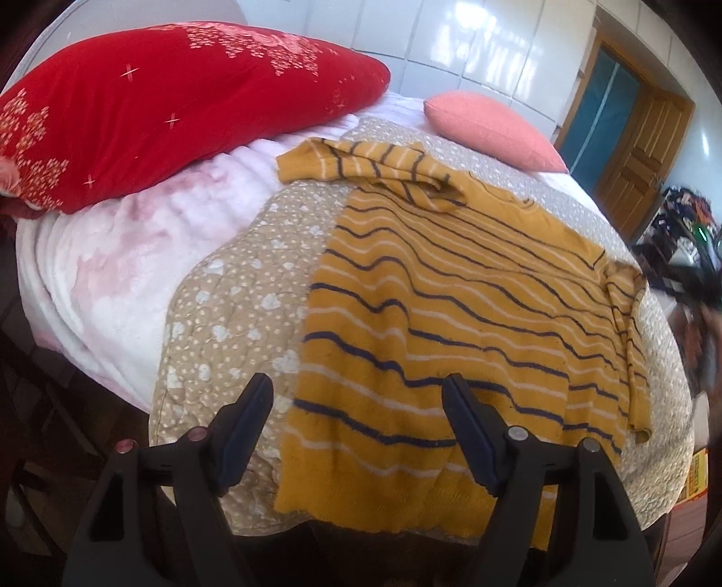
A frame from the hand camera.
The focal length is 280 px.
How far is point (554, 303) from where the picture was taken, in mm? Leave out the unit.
250
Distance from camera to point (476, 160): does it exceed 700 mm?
No
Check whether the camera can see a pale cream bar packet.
No
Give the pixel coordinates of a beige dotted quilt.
(226, 280)
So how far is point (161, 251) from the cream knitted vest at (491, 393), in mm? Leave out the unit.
Can't see any cream knitted vest
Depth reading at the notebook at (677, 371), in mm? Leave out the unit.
Not in frame
